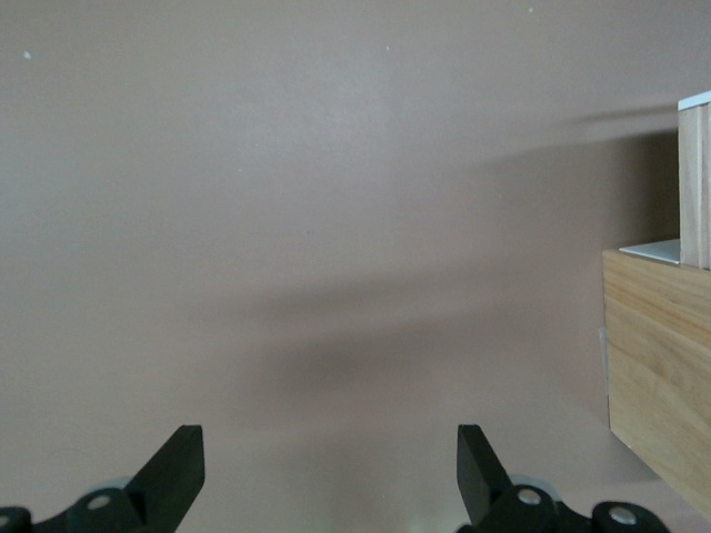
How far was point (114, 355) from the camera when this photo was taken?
0.553 meters

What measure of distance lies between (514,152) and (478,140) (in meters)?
0.047

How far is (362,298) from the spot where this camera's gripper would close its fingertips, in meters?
0.381

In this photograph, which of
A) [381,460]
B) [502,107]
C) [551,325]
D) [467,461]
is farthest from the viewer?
[381,460]

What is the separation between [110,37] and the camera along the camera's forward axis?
474 mm

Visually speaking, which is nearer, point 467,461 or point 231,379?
point 467,461

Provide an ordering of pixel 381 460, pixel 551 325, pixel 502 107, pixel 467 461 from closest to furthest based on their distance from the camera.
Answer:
pixel 467 461 < pixel 502 107 < pixel 551 325 < pixel 381 460

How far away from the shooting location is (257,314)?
0.546 metres

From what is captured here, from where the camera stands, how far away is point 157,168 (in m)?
0.505

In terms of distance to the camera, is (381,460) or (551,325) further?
(381,460)

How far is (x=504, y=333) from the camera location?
558 mm

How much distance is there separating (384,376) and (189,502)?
0.444 meters

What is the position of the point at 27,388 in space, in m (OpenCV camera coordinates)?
(-0.435, 0.153, 0.560)

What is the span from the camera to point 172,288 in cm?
53.6

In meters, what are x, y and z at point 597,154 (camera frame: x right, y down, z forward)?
(0.285, -0.140, 0.512)

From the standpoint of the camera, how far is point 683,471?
1.490 feet

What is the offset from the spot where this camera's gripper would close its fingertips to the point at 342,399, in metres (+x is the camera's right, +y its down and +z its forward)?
(-0.011, 0.108, 0.409)

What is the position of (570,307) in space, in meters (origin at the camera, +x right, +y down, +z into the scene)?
(0.272, 0.046, 0.552)

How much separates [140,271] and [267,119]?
24.3 cm

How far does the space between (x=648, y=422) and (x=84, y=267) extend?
0.704 m

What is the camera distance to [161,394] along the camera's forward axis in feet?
1.857

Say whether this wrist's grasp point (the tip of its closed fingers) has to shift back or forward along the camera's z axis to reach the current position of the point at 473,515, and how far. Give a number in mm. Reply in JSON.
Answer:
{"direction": "back", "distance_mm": 36}

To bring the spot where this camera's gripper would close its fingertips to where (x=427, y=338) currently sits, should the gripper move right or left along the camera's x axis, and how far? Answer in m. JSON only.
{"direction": "right", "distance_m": 0.098}

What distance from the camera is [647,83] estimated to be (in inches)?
19.52

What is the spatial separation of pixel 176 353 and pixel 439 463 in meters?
0.386

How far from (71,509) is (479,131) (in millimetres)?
504

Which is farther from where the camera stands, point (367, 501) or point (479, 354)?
point (367, 501)
